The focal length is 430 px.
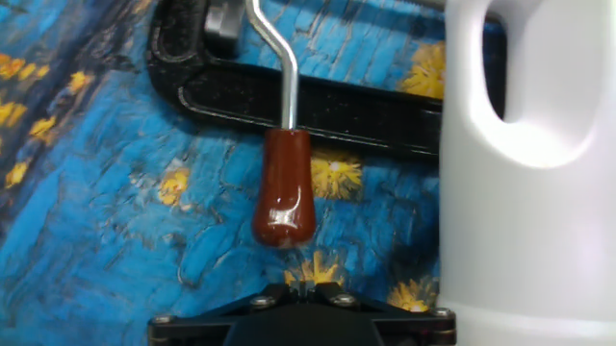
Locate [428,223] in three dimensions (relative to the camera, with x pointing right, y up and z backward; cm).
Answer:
(8.5, -4.0, -31.6)

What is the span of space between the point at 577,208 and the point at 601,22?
102 mm

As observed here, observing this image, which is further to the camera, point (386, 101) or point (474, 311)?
point (386, 101)

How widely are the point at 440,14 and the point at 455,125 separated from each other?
0.447 feet

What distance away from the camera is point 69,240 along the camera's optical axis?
0.947 feet

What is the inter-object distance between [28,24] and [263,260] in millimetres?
241

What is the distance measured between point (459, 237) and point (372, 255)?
7.3 centimetres

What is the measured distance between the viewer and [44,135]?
301 millimetres

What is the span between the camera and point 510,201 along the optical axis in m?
0.232

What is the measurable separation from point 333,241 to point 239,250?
66 mm

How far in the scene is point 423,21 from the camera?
0.350 metres

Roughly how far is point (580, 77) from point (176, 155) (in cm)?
25.5

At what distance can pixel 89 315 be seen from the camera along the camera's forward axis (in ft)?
0.922

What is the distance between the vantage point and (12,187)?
291 millimetres

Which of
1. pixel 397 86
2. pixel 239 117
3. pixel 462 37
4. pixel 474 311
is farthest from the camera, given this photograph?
pixel 397 86

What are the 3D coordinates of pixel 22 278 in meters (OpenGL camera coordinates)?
(-0.186, -0.071, -0.281)

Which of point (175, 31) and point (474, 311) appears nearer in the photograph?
point (474, 311)

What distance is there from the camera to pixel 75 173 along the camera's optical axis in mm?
298

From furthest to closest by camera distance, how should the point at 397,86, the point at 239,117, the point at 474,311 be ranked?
1. the point at 397,86
2. the point at 239,117
3. the point at 474,311

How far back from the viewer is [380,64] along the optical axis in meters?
0.339

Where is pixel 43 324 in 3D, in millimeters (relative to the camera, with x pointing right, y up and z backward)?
(-170, -99, -277)

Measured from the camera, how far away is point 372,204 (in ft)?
1.032
